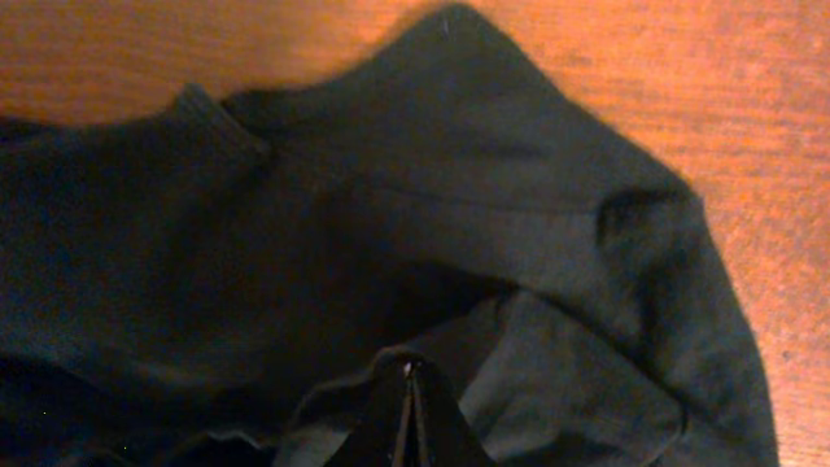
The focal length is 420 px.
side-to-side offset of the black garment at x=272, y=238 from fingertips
5.2 cm to the left, approximately.
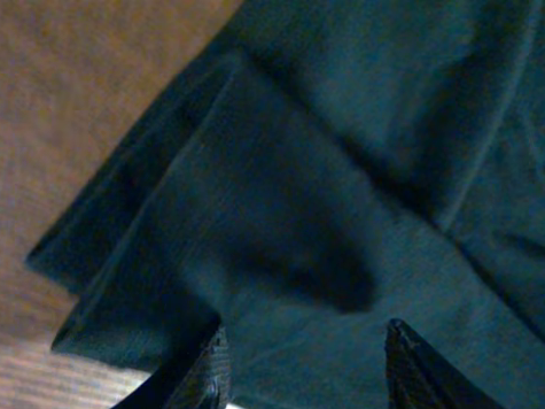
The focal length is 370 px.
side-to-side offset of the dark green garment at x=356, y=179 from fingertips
1.5 cm to the right, approximately.
